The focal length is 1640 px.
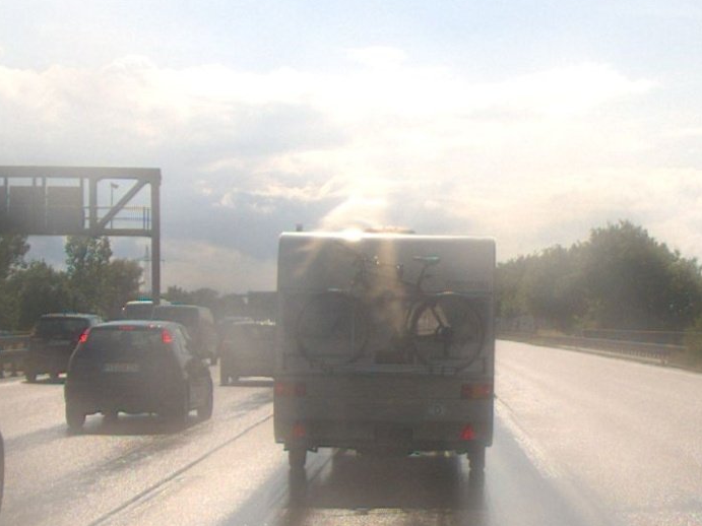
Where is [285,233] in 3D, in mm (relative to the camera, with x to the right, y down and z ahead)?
(-623, -275, 16097)

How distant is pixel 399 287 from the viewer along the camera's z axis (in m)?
15.7

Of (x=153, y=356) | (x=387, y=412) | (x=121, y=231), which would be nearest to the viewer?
(x=387, y=412)

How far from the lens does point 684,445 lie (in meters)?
20.9

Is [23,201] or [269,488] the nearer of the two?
[269,488]

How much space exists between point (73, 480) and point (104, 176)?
2329 inches

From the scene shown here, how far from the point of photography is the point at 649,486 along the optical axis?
15528 millimetres

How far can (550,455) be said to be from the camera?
63.0ft

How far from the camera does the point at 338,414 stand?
51.3 feet

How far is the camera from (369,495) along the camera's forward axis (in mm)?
15483

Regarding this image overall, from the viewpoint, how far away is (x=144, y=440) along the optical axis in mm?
20896

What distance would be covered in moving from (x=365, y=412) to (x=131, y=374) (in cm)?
762

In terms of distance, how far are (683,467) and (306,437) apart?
14.9ft

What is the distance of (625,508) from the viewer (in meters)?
13.8

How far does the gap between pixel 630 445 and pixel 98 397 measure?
7.31 m

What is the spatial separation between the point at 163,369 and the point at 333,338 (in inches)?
302

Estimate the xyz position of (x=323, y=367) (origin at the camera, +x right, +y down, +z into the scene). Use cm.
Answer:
(-25, 92, 1523)

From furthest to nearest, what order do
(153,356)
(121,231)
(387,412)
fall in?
(121,231) > (153,356) > (387,412)

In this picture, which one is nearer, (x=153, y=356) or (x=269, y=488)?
(x=269, y=488)

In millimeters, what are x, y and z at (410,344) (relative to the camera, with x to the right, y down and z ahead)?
(564, 731, 15432)

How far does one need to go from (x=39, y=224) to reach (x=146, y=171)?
5.47 metres

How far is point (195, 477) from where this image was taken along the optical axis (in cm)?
1639
